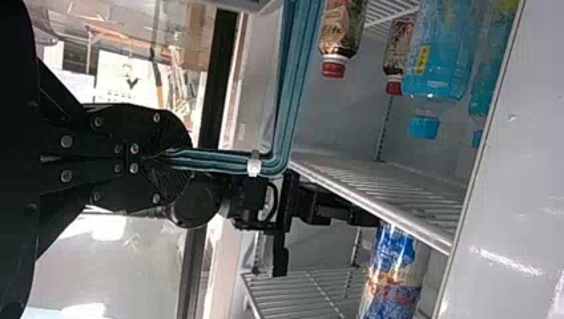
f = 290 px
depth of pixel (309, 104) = 0.666 meters.
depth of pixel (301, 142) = 0.676 meters.
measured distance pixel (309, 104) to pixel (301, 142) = 0.091 meters.
